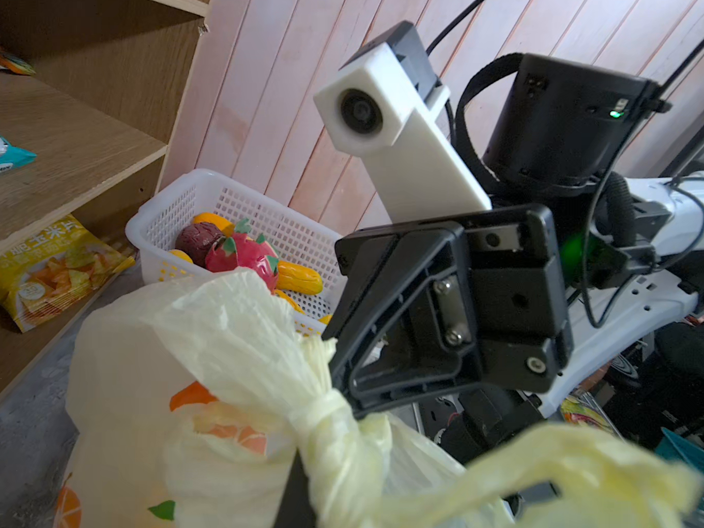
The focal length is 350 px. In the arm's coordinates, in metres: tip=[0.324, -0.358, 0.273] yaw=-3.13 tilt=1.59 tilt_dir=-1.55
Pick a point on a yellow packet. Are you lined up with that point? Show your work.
Yellow packet: pixel (62, 263)
Where the gripper would land if it went straight down: below the picture
Error right in the picture ~ -0.213 m
Error up in the picture ~ 0.268 m
Picture right, in the arm's axes = (cos(yaw), sin(yaw)) = (cos(-3.13), sin(-3.13)) = (-1.000, -0.012)
Picture up, in the arm's axes = (-sin(yaw), cos(yaw)) = (0.012, -1.000)
Move = error right * picture right + error up * picture up = -0.213 * (-1.000, -0.012) + 0.268 * (0.012, -1.000) = (0.216, -0.265) m
Goal = tip + move = (0.324, -0.358) + (0.216, -0.265) = (0.540, -0.623) m
Length of the move = sqrt(0.216**2 + (-0.265)**2) = 0.342 m
Lined up (within 0.02 m)? 0.342 >= 0.02, so no
